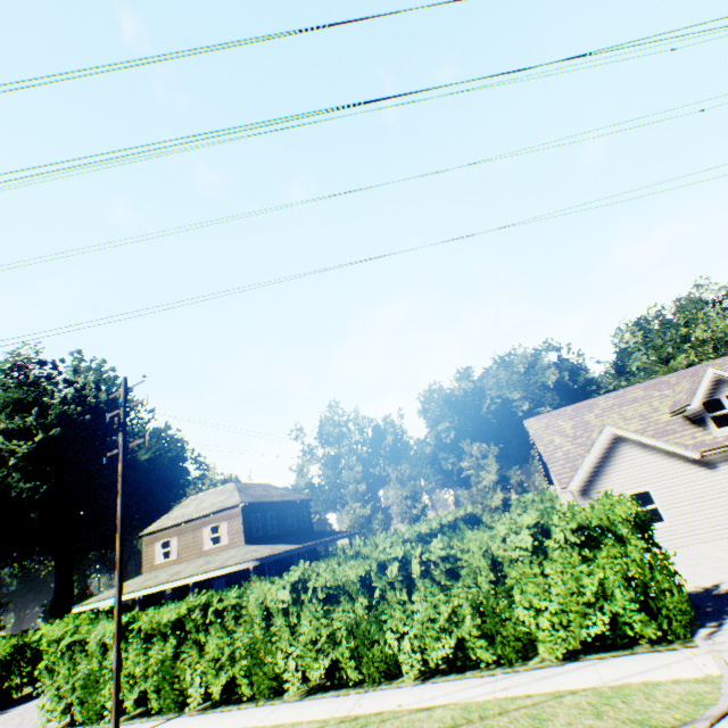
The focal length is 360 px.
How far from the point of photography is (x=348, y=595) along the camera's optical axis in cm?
1080

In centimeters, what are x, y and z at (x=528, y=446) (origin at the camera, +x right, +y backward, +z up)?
(3251, -7200, -1631)

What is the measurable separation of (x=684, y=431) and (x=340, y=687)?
738 inches

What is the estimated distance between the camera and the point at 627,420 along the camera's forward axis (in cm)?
2009

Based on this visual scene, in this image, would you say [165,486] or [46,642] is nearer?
[46,642]

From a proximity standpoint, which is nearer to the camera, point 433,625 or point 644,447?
point 433,625

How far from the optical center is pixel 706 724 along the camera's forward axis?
18.3 ft

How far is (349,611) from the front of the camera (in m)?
10.9

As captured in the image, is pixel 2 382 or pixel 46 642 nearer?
pixel 46 642

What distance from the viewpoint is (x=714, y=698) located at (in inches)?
237

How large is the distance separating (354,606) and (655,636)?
7596 mm

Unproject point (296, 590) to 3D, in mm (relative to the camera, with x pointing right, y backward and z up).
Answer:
(-2176, -11703, -7296)

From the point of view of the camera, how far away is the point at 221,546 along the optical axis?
27375mm

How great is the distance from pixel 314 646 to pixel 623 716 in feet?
25.6

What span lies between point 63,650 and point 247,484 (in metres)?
18.1

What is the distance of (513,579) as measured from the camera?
9445 mm

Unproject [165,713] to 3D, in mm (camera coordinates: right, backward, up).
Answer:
(-6770, -12414, -11929)

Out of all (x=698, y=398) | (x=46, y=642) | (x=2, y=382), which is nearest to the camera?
(x=46, y=642)

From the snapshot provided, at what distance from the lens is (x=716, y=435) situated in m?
16.6

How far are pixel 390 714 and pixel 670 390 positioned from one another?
71.9 ft

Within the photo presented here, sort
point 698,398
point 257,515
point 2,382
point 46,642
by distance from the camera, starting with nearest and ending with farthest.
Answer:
point 46,642 < point 698,398 < point 257,515 < point 2,382

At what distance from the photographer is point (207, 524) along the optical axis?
28.4 meters

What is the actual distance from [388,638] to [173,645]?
316 inches
